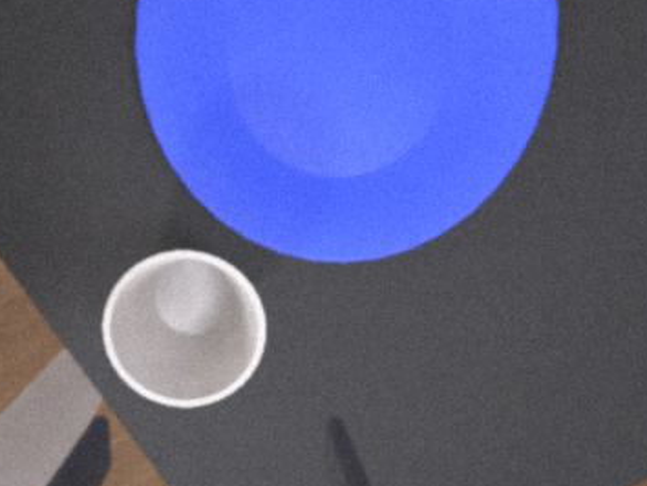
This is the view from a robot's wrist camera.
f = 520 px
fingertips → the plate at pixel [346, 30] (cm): 25.3
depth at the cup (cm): 33.3
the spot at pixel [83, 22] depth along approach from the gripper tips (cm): 17.6
